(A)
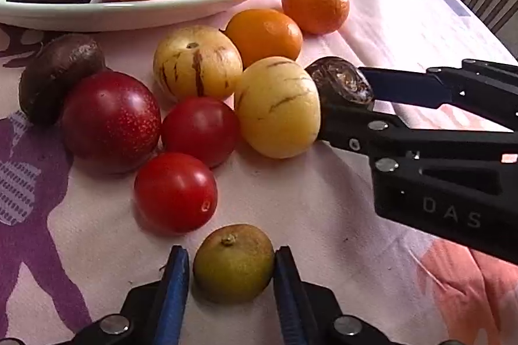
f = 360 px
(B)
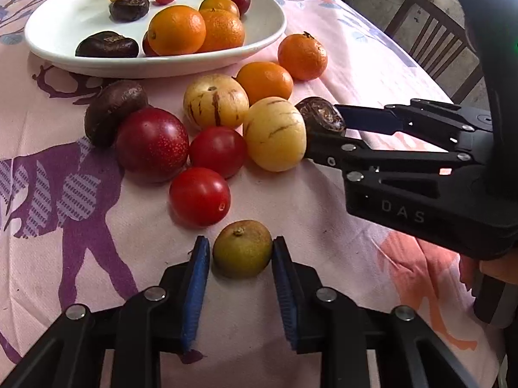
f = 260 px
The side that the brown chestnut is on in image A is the left.
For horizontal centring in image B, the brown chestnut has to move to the right.
